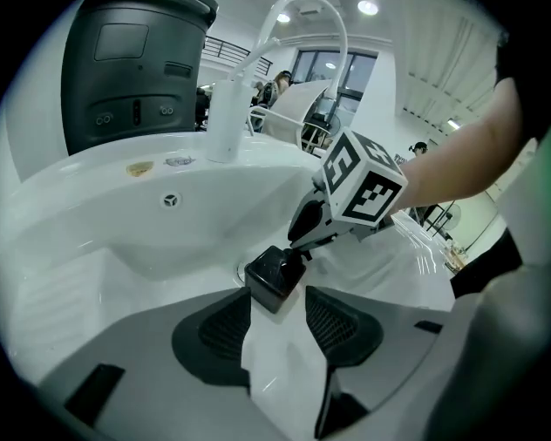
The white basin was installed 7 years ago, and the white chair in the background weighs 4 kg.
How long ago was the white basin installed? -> 7 years ago
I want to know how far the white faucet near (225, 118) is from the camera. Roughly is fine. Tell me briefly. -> 0.14 m, roughly.
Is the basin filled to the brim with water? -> No, the basin is not filled with water.
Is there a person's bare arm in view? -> Yes, a bare arm is visible on the right.
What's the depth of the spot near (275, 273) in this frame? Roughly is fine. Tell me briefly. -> That's 0.19 m.
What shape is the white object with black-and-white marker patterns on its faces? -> Cube
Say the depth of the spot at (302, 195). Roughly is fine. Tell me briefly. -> I'd estimate 0.33 m.
